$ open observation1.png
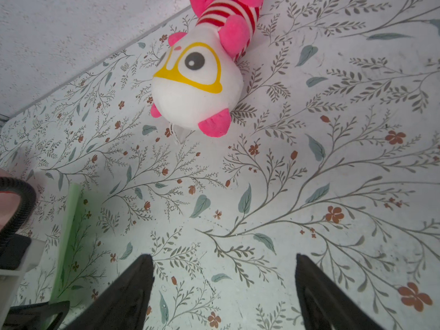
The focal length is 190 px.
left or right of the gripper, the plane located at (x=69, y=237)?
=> Left
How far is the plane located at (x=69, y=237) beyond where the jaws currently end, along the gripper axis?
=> Around 0.170 meters
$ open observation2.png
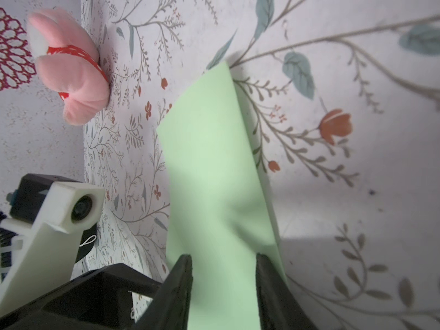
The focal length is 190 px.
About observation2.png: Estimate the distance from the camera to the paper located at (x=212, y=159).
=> Around 0.119 meters
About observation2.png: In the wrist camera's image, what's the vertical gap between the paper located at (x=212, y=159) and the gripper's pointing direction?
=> Up by 0.034 meters
